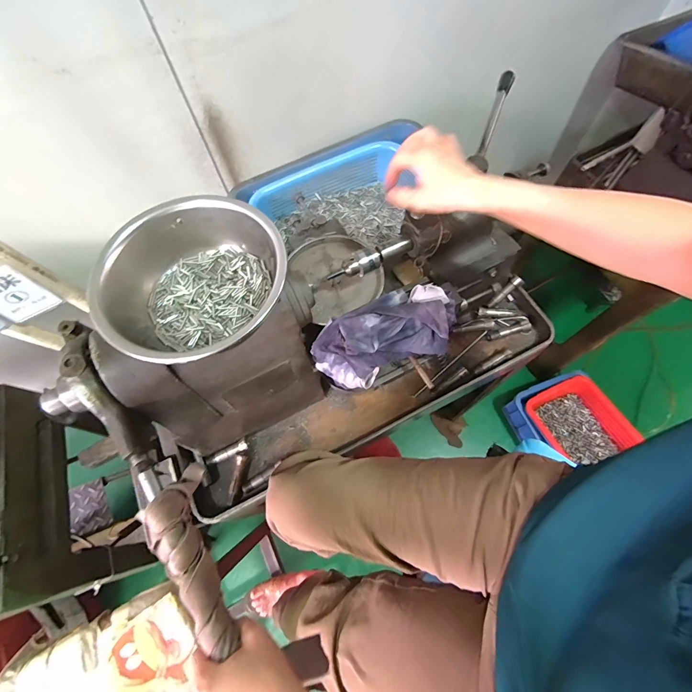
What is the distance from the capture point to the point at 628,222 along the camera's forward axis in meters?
0.318

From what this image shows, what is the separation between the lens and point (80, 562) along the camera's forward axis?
0.649 m

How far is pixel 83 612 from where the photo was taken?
101.3cm

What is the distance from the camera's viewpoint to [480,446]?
124.9 centimetres

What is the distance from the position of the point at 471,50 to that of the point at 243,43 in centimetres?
53.8

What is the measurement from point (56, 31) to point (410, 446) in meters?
1.276

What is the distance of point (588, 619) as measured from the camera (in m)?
0.267

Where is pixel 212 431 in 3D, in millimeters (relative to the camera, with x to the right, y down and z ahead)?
(-207, 133, 535)

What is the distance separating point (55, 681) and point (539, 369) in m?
1.479

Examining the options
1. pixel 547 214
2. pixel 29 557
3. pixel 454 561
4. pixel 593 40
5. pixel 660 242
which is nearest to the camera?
pixel 660 242

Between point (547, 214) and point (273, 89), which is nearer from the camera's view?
point (547, 214)

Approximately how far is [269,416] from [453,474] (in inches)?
11.96

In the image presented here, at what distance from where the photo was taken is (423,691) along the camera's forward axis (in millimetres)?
386

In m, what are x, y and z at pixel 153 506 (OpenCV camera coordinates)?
(-0.192, 0.160, 0.345)

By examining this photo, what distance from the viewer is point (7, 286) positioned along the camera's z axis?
1.382ft

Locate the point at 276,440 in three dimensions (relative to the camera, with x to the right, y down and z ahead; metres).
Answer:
(-0.122, 0.165, 0.604)

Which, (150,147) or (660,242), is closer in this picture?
(660,242)

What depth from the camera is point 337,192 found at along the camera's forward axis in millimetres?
742

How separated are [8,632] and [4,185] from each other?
3.410 feet

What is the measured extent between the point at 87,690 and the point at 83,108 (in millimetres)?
859

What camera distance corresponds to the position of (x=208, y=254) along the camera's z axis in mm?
399

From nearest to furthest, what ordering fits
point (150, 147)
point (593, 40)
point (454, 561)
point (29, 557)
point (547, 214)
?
point (547, 214), point (454, 561), point (29, 557), point (150, 147), point (593, 40)

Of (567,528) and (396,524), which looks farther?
(396,524)
